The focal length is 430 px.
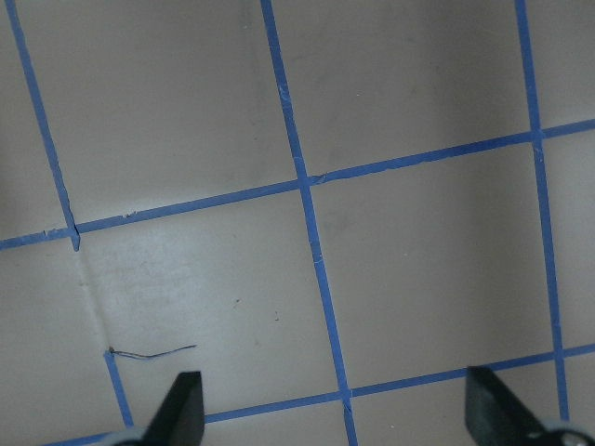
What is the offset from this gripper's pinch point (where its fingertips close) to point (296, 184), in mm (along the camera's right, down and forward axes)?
(-18, -97, 282)

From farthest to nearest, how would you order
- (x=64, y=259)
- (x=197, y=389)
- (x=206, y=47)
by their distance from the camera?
(x=64, y=259) > (x=206, y=47) > (x=197, y=389)

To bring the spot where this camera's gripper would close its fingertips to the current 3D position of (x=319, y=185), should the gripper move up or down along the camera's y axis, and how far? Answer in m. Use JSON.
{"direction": "up", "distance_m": 0.096}

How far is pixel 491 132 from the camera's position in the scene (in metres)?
0.433

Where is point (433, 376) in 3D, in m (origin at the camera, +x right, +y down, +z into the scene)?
(0.146, 0.175, 0.479)

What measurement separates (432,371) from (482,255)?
140mm

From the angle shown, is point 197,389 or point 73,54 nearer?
point 197,389

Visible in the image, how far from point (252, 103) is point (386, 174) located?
15.3 centimetres

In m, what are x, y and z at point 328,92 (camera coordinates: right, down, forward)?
(0.025, -0.127, 0.426)

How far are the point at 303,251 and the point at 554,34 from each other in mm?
328

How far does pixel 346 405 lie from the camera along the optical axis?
48.5cm

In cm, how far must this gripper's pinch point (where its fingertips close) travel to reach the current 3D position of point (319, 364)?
33.2

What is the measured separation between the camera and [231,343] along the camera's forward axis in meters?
0.471

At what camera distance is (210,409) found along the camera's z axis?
48.5cm

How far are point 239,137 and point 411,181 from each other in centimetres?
18.1

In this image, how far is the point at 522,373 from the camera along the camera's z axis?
47.8 centimetres

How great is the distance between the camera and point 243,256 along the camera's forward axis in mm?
455

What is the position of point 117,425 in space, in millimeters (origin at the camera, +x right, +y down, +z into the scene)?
(-211, 234, 488)

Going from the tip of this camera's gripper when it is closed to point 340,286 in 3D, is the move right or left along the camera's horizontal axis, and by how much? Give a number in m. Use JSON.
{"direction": "right", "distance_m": 0.030}

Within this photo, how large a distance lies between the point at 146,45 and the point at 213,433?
42.3 centimetres

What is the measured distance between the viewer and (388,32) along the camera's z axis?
0.416 metres

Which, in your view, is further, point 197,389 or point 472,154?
point 472,154

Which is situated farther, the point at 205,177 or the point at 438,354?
the point at 438,354

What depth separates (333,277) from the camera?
45.9 cm

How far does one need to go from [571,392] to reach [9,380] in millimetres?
632

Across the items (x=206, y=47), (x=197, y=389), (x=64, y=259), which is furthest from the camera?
(x=64, y=259)

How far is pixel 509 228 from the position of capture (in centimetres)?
45.0
